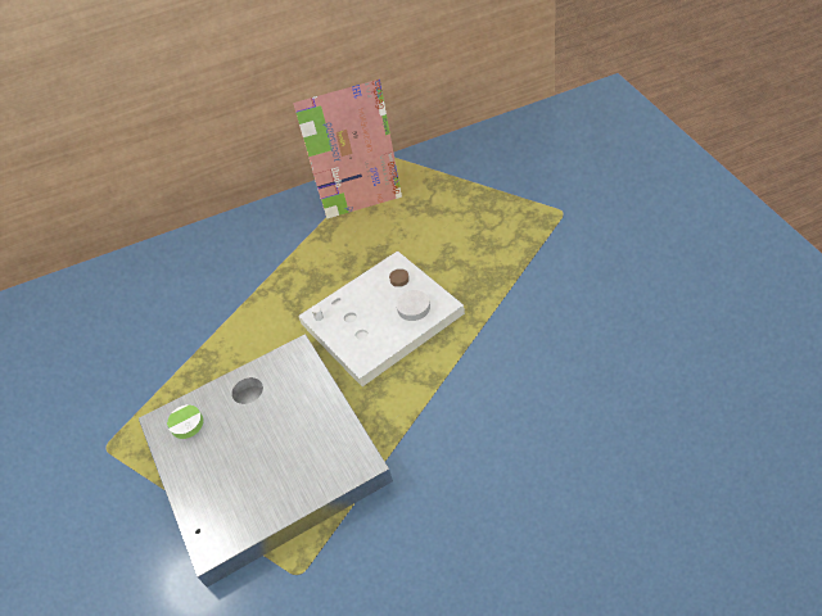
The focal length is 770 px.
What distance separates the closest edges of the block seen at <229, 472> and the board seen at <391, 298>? about 1.2 cm
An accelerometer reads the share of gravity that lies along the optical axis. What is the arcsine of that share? about 49°
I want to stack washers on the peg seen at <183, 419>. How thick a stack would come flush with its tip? about 1.0 cm
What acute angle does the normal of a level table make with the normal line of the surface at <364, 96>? about 90°
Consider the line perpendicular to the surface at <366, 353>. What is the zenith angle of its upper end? about 0°
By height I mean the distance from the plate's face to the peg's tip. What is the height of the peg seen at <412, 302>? about 1.0 cm
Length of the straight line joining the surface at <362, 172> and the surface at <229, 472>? about 42.8 cm
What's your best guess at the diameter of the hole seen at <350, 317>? about 1.6 cm
